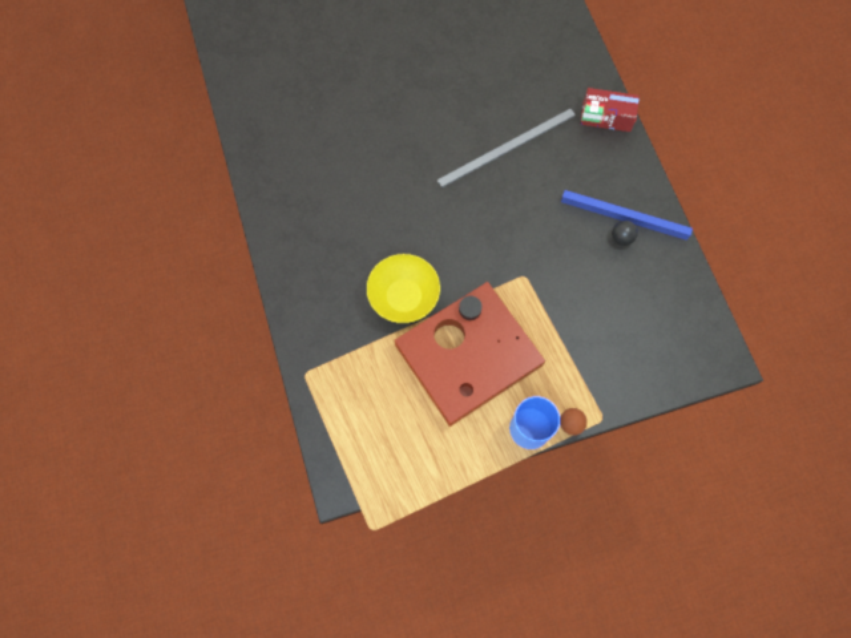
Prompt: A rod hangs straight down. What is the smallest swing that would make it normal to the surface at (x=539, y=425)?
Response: 0 deg

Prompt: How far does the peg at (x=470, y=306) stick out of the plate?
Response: 0.6 inches

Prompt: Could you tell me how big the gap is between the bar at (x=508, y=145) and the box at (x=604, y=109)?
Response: 0.5 inches

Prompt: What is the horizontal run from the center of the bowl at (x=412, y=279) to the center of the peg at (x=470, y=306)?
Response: 4.2 inches

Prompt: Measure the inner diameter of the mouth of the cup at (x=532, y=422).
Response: 2.4 inches

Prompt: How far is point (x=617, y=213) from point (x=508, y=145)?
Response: 8.5 inches

